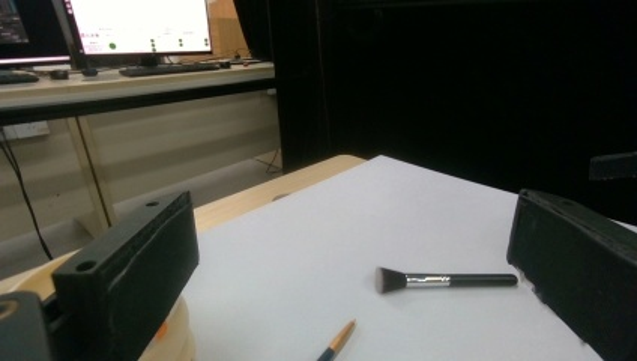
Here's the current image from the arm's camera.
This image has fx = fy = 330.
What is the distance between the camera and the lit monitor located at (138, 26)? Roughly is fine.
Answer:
~59 inches.
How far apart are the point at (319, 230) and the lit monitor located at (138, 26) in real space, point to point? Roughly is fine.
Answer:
~62 inches.
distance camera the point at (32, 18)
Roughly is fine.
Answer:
~50 inches.
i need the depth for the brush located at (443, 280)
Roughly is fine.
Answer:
~13 inches.
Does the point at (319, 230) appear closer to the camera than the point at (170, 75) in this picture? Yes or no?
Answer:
Yes.
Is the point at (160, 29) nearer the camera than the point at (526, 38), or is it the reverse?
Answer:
The point at (526, 38).
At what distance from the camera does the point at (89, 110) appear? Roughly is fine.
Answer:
~35 inches.
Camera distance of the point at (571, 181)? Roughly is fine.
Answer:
~36 inches.
